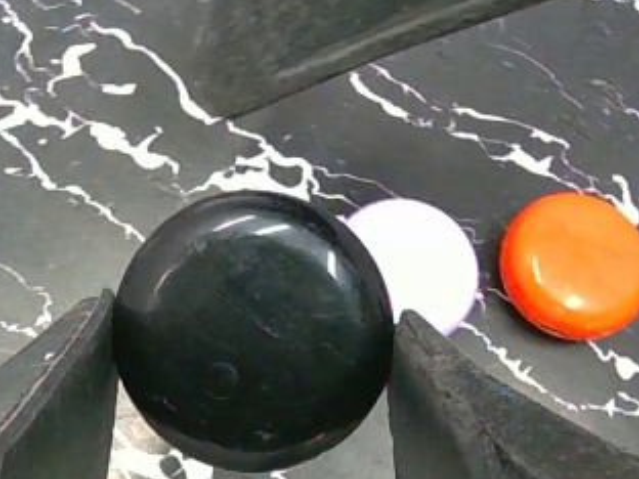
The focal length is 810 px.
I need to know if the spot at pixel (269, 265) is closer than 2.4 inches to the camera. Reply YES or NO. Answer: NO
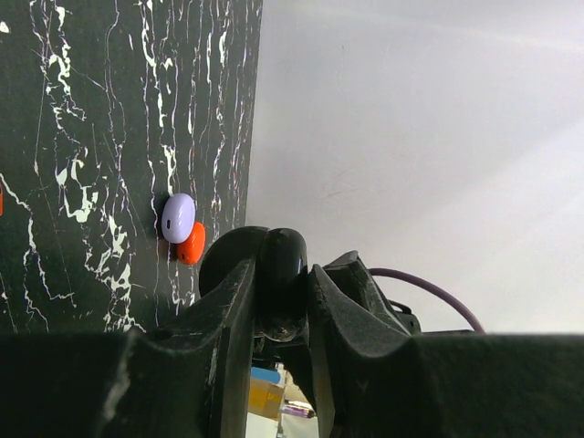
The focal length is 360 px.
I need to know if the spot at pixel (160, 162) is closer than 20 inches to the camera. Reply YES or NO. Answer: YES
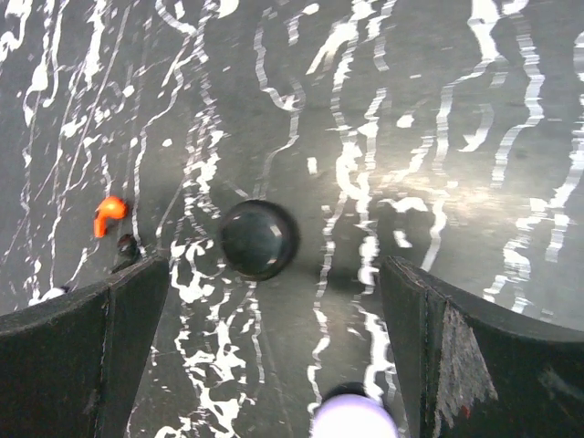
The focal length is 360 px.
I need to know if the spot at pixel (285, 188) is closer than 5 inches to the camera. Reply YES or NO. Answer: NO
